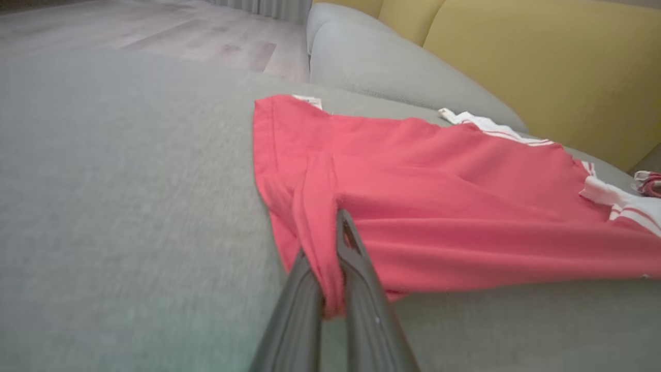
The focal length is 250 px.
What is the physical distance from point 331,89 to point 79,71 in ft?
0.903

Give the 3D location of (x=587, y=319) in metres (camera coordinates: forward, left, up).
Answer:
(0.159, -0.171, -0.081)

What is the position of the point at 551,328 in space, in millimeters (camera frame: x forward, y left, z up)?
(148, -134, -79)

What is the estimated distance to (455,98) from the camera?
62.2cm

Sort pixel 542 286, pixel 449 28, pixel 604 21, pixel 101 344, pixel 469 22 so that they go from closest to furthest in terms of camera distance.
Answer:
pixel 101 344
pixel 542 286
pixel 604 21
pixel 469 22
pixel 449 28

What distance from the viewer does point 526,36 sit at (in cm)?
76.5

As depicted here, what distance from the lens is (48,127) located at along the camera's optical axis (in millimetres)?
167

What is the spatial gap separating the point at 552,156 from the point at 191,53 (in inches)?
66.47

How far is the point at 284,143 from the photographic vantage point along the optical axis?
0.205 metres

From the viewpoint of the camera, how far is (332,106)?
294 millimetres

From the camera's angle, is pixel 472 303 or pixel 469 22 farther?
pixel 469 22

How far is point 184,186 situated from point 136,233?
3.9cm

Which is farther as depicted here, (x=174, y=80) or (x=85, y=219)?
(x=174, y=80)

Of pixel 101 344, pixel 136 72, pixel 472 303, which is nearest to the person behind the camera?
pixel 101 344

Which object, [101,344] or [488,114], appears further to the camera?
[488,114]

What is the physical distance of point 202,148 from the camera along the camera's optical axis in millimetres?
183

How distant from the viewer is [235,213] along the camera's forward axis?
0.490 ft

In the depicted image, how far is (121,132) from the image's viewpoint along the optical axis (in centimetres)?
17.8

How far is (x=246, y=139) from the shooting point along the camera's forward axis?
0.664ft

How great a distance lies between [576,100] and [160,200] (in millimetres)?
892

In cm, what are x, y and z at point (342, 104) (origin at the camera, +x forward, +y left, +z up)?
(30.4, -1.4, 11.2)

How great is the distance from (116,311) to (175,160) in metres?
0.098

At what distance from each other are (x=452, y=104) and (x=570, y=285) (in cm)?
53.2
